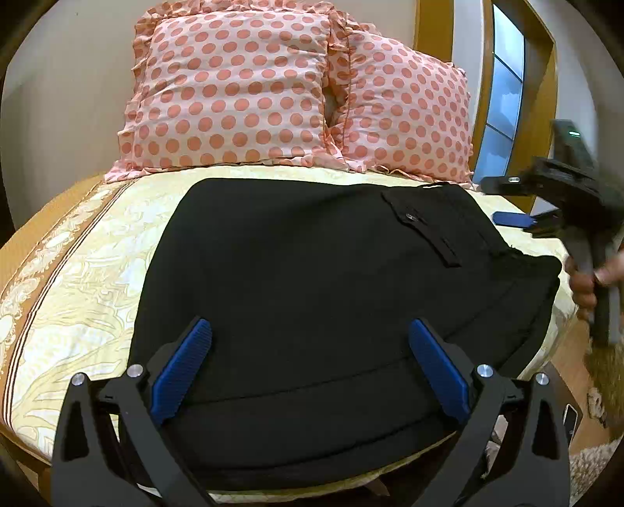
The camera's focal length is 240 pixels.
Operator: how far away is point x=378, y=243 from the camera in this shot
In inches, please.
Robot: Roughly 7.2 in
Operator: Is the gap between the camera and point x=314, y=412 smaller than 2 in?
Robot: No
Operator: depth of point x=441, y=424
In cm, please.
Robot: Roughly 7.3 cm
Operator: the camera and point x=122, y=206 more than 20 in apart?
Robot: No
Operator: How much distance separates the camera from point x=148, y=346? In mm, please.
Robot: Roughly 95 mm
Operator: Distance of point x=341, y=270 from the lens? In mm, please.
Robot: Roughly 159 mm
